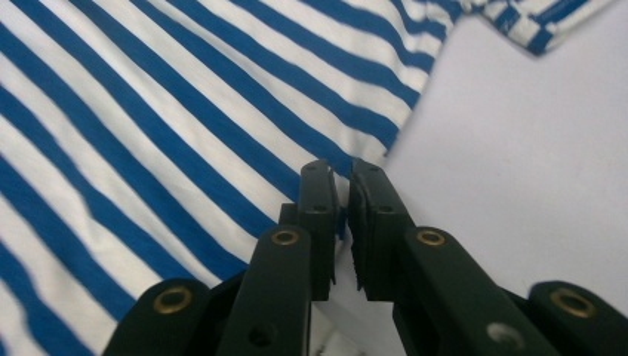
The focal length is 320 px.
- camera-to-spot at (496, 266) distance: 110 mm.
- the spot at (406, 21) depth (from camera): 142 mm.
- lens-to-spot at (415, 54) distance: 136 mm.
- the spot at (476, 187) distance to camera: 119 mm.
